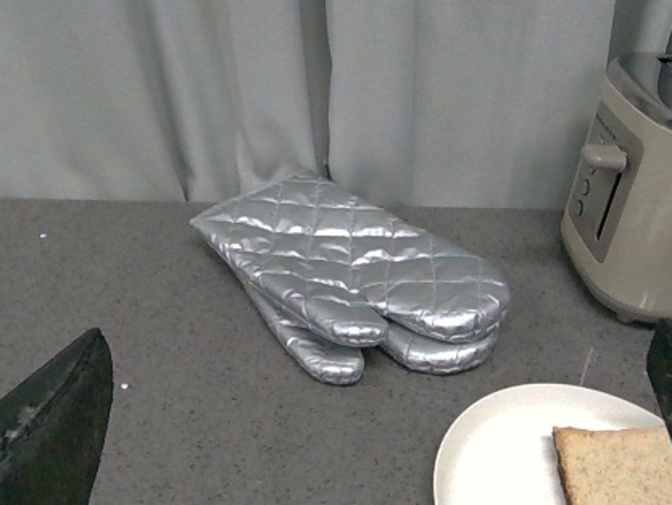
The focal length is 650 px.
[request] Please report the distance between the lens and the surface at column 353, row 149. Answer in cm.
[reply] 63.6 centimeters
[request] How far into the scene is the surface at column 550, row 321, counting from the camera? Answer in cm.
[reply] 55.4 centimeters
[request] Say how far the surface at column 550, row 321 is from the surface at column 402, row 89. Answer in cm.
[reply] 24.7 centimeters
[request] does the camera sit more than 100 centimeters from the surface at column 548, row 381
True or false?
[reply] false
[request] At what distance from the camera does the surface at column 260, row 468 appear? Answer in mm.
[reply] 417 millimeters
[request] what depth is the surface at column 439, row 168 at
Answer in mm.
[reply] 676 millimeters
